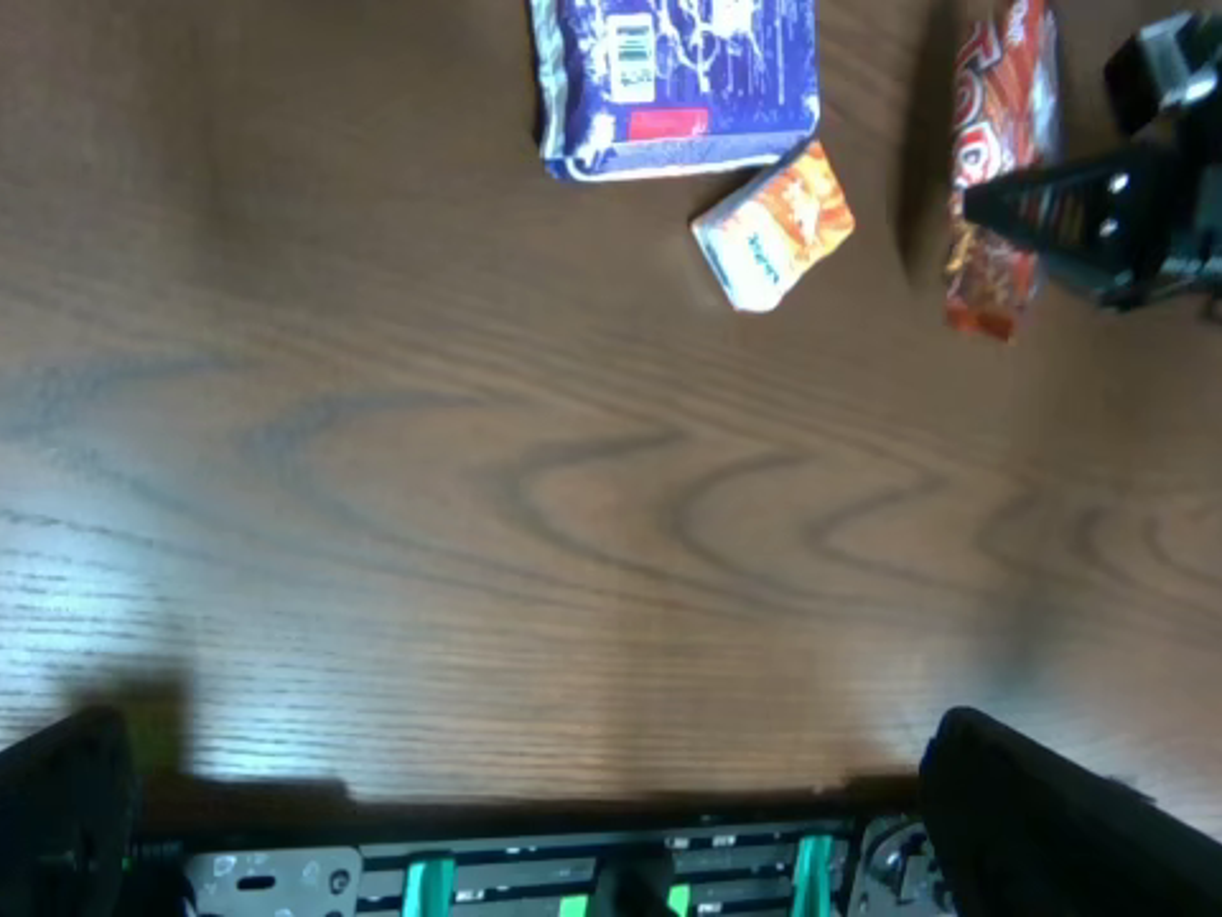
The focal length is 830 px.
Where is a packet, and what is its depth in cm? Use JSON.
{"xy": [681, 77], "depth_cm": 34.7}
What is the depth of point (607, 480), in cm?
42.1
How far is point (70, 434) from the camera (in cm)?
32.1
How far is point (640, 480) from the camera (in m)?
0.429
